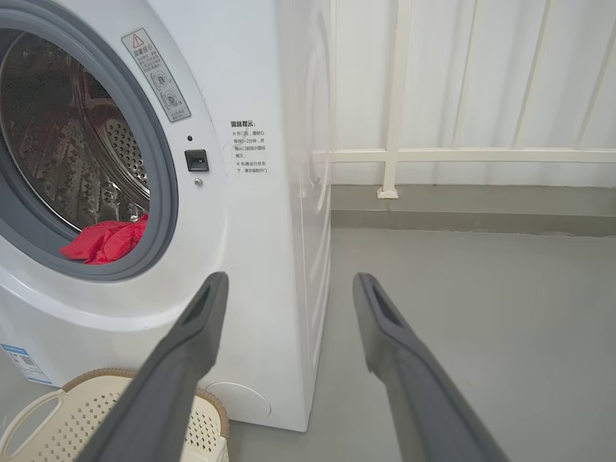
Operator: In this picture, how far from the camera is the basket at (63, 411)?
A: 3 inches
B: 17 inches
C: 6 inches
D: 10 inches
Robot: B
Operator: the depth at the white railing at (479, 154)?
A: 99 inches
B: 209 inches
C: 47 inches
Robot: C
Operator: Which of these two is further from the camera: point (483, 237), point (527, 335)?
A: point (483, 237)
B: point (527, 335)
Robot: A
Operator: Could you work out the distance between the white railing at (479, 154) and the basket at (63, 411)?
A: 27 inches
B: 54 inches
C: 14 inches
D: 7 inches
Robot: B
